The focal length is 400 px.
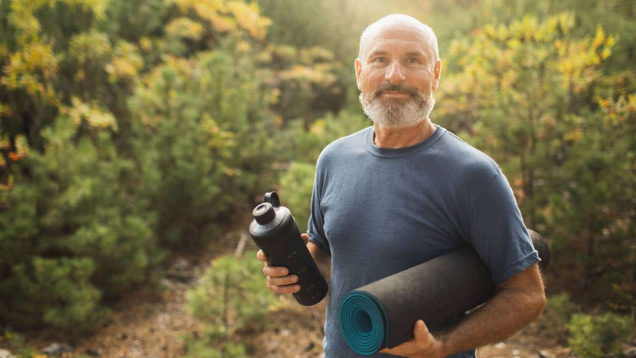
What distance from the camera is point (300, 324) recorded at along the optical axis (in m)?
4.22

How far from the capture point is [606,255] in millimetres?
3271

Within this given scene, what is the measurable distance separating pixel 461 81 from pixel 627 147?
2.31m

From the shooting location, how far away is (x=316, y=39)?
9.40 metres

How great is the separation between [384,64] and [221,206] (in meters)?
4.54

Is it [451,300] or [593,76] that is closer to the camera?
[451,300]

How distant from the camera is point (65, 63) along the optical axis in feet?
16.7

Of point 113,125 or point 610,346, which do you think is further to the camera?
point 113,125

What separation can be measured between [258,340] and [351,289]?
278 cm

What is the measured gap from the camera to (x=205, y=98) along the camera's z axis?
19.1 ft

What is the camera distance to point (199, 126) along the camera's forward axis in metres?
5.27

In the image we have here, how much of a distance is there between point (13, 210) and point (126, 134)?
242 cm

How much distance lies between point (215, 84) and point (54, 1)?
6.85 feet

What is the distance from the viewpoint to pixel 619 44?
4212mm

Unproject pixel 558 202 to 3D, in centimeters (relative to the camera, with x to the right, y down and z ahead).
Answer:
(206, 20, 348)

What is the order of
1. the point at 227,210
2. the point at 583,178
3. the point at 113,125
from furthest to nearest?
the point at 227,210 > the point at 113,125 > the point at 583,178

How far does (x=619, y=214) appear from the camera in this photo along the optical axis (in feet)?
10.4

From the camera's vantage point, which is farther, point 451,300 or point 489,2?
point 489,2

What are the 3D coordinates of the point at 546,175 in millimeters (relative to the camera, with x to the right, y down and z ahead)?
(2137, -33, 3788)

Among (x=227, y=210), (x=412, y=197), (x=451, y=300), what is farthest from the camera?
(x=227, y=210)

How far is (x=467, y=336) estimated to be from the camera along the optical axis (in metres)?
1.22

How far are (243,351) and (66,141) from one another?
267 cm

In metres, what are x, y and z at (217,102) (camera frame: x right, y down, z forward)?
(-1.47, -1.12, 5.91)
